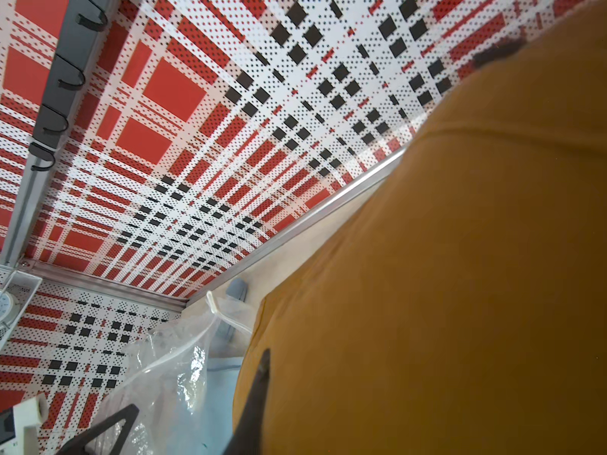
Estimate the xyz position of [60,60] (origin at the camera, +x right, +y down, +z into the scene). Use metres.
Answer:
(-0.298, -0.190, 0.292)

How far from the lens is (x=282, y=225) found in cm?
68.4

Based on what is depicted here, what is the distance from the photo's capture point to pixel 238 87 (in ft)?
1.304

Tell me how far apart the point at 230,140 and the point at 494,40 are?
433 mm

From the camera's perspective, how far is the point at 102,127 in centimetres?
40.7

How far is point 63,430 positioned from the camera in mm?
579

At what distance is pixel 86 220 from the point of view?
56.2 centimetres

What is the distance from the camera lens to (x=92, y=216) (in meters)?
0.557

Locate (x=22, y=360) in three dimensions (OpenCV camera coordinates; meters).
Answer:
(-0.675, 0.296, 0.575)

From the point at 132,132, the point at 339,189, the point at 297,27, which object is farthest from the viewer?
the point at 339,189

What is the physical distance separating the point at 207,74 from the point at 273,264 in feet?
1.283

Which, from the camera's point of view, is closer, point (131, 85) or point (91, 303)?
point (131, 85)

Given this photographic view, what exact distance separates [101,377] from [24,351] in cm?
18.3

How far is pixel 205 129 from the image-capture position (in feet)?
1.452

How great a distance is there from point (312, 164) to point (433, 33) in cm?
27.2

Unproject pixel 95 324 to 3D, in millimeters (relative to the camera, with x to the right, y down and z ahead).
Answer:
(-609, 265, 712)

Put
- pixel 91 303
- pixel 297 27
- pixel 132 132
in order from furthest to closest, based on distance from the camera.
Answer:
pixel 91 303, pixel 132 132, pixel 297 27

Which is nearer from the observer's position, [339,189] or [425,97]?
[425,97]

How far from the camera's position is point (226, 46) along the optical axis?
0.351 metres

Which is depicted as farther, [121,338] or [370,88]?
[121,338]

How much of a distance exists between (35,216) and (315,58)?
0.623 metres

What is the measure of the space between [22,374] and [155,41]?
0.762 metres

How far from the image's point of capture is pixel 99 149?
437mm
